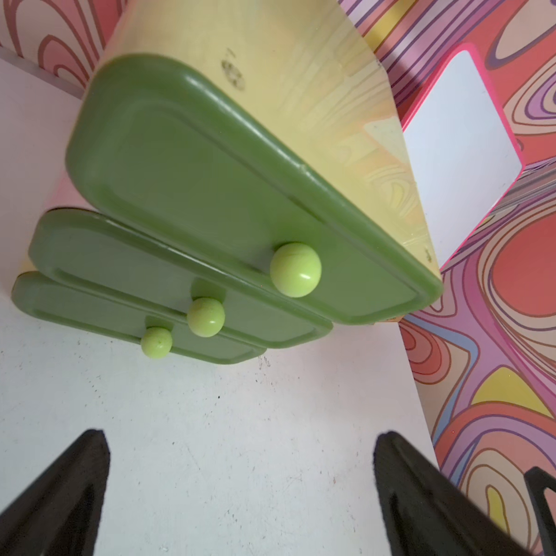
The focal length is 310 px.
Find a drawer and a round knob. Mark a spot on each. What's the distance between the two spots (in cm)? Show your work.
Drawer: at (106, 315), depth ≈ 22.4 cm
Round knob: at (295, 269), depth ≈ 14.2 cm
Difference in the image plane ≈ 12.8 cm
Depth difference = 22.4 − 14.2 = 8.2 cm
Straight-line distance = √(difference in the image plane² + depth difference²) = √(12.8² + 8.2²) = 15.2 cm
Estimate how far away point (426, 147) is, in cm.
31.7
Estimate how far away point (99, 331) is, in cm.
24.9
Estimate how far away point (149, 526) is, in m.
0.235
